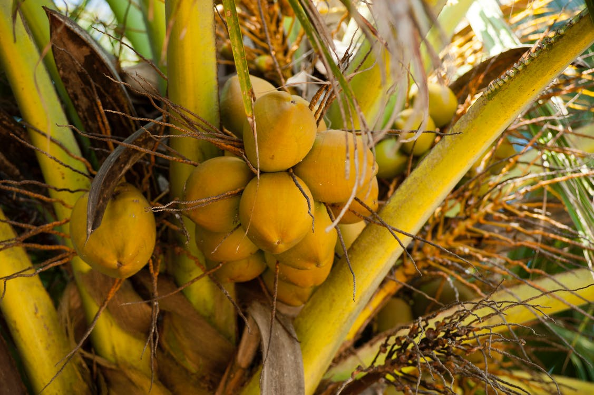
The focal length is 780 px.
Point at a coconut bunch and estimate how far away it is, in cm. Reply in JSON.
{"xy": [279, 194], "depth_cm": 162.4}
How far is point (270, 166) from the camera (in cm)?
162.9
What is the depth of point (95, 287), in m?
2.045
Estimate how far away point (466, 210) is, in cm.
237.0
